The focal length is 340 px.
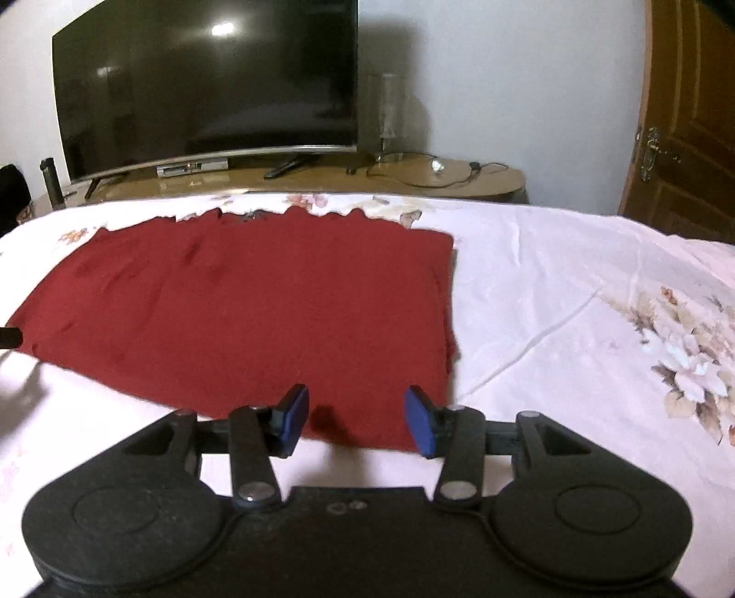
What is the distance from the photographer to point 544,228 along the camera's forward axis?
0.400 metres

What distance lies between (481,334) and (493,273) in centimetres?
9.2

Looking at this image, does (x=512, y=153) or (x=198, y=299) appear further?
(x=512, y=153)

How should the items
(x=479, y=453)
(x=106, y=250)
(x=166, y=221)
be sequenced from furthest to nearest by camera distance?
1. (x=166, y=221)
2. (x=106, y=250)
3. (x=479, y=453)

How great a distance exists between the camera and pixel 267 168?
0.889 meters

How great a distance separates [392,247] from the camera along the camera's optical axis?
0.318m

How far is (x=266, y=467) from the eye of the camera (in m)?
0.066

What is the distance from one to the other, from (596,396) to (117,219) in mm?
671

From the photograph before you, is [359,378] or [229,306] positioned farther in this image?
[229,306]

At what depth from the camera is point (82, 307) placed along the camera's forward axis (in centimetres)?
24.9

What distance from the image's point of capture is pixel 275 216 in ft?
1.257

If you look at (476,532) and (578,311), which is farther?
(578,311)

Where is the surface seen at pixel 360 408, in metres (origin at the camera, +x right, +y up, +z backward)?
(0.001, -0.050, -0.183)

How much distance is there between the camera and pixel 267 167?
0.896 meters

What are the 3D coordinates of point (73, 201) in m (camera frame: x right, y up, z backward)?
(-1.072, 0.430, -0.912)

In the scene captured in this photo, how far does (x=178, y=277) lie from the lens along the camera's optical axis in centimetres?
28.4

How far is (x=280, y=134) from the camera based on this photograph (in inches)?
33.24

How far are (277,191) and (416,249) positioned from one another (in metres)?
0.571

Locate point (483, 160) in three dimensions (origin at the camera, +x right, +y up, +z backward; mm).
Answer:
(427, 539, -1063)

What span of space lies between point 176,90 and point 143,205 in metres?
0.553

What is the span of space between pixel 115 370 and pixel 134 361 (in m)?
0.017

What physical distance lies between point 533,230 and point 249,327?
0.358 metres

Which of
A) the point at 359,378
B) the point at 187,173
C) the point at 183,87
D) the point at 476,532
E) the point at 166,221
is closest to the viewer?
the point at 476,532
